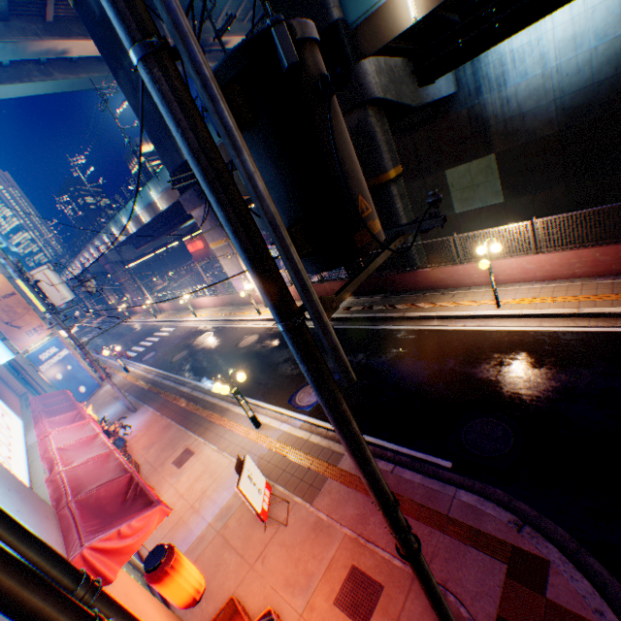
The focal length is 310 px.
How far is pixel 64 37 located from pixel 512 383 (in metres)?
37.3

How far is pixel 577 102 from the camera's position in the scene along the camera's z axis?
51.0 feet

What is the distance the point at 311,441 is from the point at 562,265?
32.0ft

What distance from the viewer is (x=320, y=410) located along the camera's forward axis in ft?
33.2

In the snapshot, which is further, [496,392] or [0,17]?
[0,17]

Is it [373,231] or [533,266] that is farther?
[533,266]

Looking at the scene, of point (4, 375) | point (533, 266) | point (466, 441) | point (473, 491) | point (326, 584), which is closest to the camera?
point (326, 584)

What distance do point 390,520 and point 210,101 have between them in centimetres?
391

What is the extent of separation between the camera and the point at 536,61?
15.6 metres

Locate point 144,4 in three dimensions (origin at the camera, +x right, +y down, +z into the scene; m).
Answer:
(-0.89, -1.64, 1.66)

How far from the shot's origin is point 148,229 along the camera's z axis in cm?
3850

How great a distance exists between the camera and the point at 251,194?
2023 millimetres

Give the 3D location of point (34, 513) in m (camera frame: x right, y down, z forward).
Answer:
(-3.32, 2.45, 3.74)

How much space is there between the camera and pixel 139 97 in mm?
20891

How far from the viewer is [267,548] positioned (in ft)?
21.9

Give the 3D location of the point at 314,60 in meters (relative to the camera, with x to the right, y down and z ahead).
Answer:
(0.03, -1.70, 2.12)

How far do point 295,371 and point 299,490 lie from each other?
5.71 metres

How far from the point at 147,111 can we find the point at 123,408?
19.4 metres

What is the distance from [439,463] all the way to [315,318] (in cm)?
633

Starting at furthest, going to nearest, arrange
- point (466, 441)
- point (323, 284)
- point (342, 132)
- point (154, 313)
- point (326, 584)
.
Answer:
1. point (154, 313)
2. point (323, 284)
3. point (466, 441)
4. point (326, 584)
5. point (342, 132)

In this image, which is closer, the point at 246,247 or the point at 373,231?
the point at 246,247

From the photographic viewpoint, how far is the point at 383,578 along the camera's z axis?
5.34m

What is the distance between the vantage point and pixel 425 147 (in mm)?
20781
